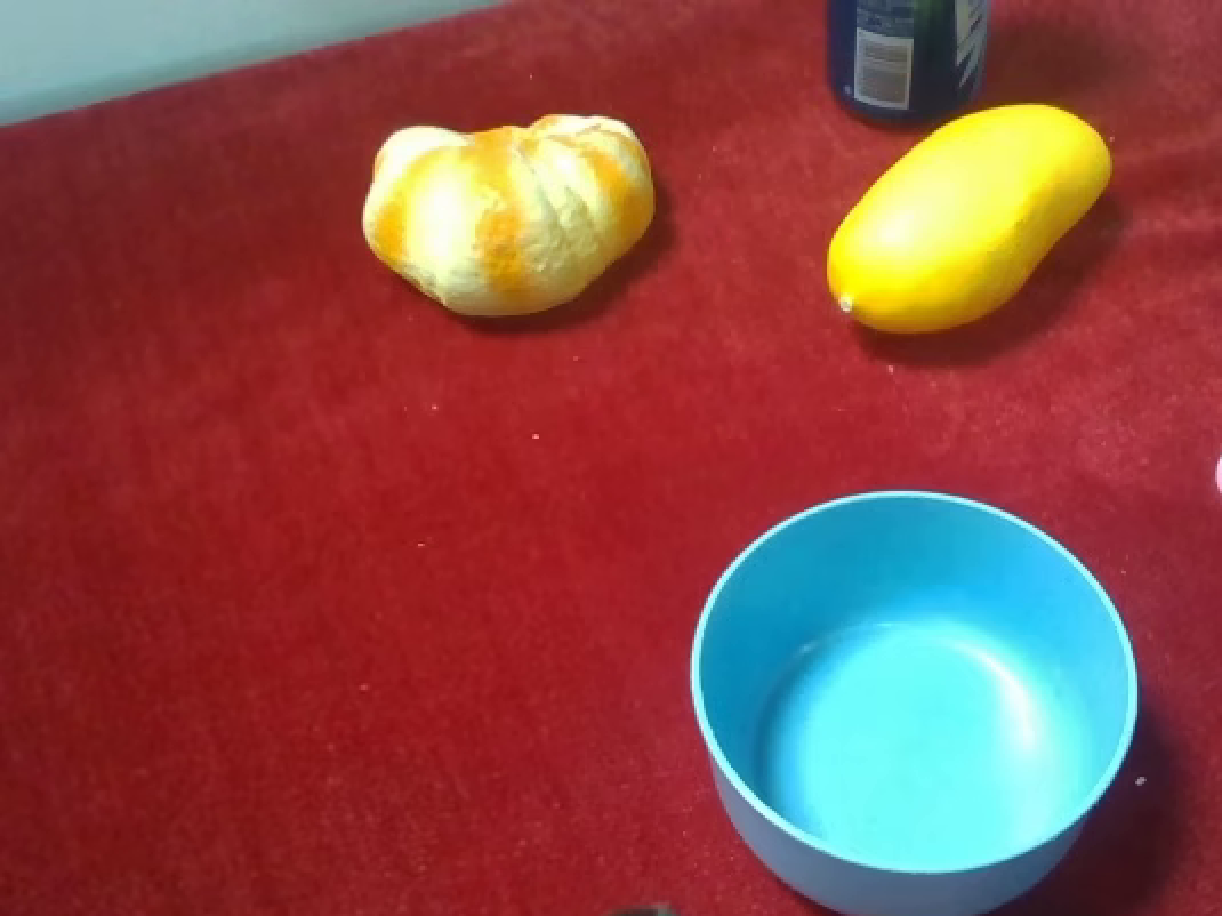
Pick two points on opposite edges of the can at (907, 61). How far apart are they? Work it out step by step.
Real size ~ 6.1 cm
Opposite edges: (827, 61), (983, 61)
Apparent size = 983 - 827 = 156 px
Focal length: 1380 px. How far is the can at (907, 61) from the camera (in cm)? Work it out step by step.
Distance = focal length * real size / apparent size = 1380 * 6.1 / 156 = 54.0 cm
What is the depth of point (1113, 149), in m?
0.55
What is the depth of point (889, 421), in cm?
46.7
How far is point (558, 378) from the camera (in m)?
0.48
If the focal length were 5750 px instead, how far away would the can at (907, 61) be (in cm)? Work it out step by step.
Distance = focal length * real size / apparent size = 5750 * 6.1 / 156 = 224.8 cm
